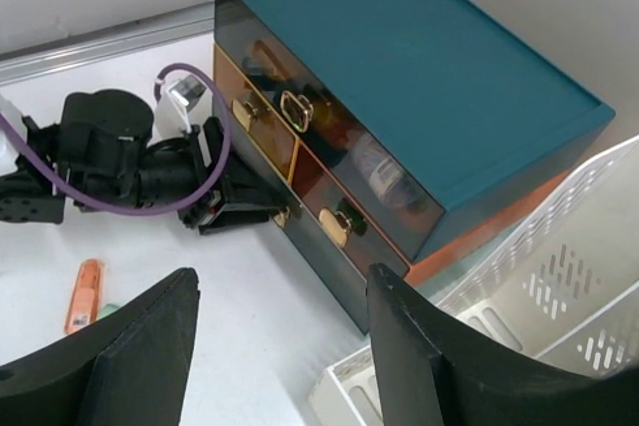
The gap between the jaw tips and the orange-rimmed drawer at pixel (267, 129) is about 401mm.
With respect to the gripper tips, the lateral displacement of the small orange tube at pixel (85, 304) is 207mm to the left.
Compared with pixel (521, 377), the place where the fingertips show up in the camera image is higher.
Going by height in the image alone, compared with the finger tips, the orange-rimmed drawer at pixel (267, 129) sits higher.
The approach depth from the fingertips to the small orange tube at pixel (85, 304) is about 174mm.
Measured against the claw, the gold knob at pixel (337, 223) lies right.
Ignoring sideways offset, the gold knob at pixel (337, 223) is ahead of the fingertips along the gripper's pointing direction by 213mm.
